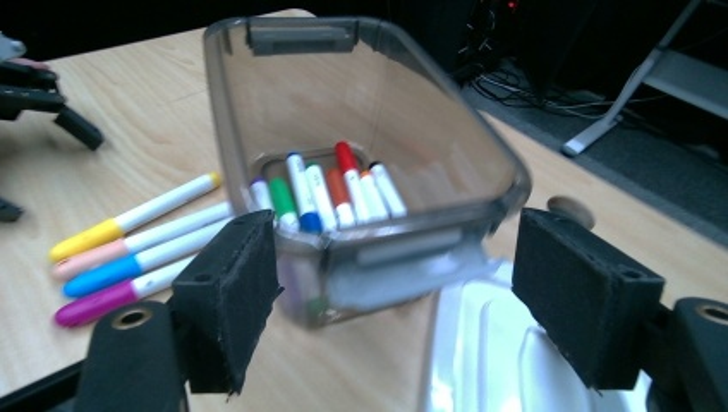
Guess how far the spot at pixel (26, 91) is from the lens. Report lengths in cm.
Its depth is about 31.1 cm.
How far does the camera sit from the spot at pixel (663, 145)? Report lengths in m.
Maybe 1.727 m.
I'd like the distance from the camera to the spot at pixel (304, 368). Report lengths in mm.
It's roughly 248 mm from the lens.
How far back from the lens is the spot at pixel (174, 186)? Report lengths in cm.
Maybe 33.9 cm.
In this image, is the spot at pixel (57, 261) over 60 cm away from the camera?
no
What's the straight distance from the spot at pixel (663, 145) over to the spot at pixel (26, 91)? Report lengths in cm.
I'd say 220.7 cm.
